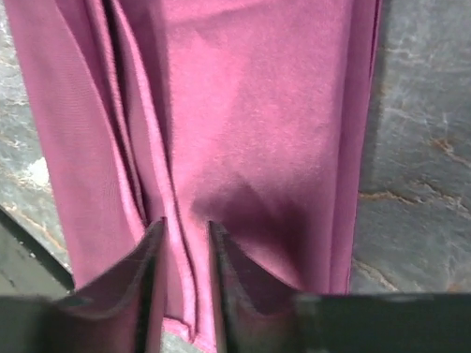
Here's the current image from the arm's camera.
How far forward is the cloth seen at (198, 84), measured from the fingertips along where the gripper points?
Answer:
0.03 m
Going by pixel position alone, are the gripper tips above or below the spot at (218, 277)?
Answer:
above
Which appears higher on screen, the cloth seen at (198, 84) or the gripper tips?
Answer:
the cloth seen at (198, 84)
